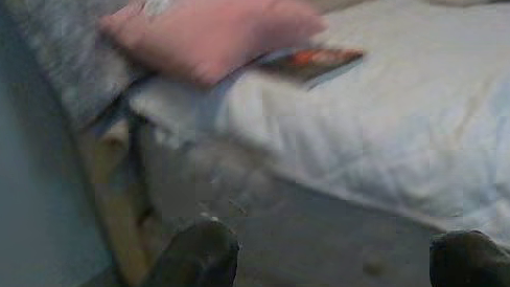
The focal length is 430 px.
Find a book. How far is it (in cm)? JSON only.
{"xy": [310, 66], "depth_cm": 79.0}
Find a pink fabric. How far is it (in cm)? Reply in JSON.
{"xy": [199, 31], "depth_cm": 69.9}
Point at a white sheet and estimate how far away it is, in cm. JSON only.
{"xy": [478, 118], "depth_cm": 56.8}
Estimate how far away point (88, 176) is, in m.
0.946
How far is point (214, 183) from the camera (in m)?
0.749
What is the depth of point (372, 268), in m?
0.621
